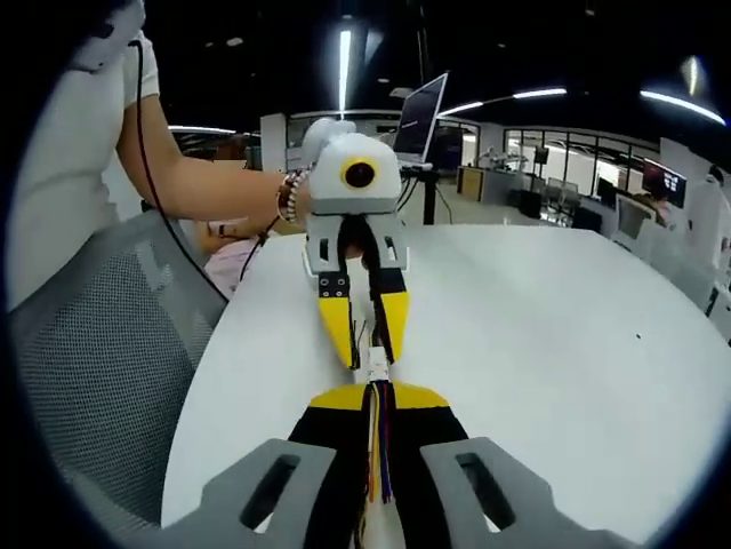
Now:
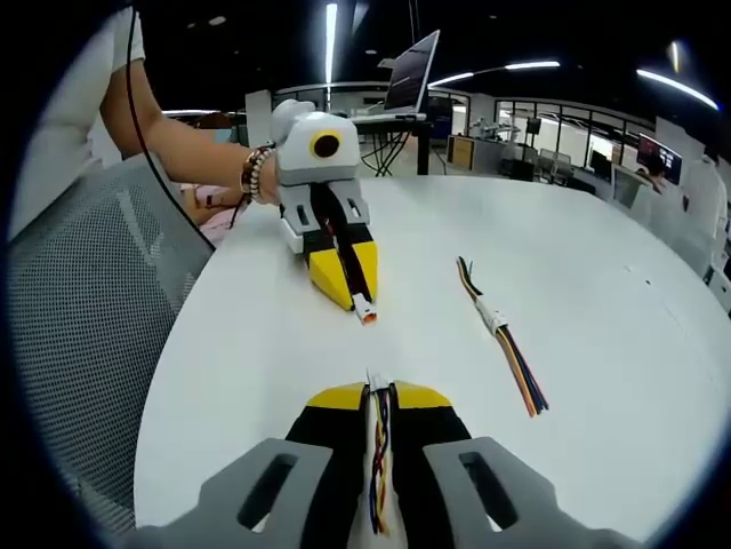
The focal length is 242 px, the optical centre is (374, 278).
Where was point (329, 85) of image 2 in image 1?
[342, 112]
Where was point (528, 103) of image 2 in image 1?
[536, 131]
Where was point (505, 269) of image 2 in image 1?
[493, 340]
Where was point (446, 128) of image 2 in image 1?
[456, 158]
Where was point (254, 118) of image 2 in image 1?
[268, 141]
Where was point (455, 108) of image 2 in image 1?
[465, 137]
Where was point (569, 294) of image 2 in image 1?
[551, 363]
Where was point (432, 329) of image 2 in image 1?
hidden
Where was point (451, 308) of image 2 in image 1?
[436, 383]
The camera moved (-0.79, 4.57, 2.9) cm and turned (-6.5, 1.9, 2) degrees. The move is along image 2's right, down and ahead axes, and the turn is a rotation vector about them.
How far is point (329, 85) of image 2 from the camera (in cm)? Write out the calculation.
Same point in image 1: (342, 112)
Lens distortion: too large to triangulate
Depth by eye: about 445.5 cm
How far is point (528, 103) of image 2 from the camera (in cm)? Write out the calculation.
Same point in image 1: (536, 131)
Lens distortion: too large to triangulate
Depth by eye: about 377.6 cm
